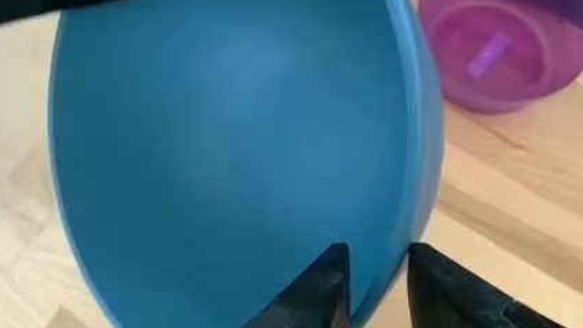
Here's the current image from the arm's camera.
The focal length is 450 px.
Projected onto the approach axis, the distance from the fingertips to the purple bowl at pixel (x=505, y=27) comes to 10.6 inches.
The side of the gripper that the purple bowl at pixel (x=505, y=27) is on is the right.
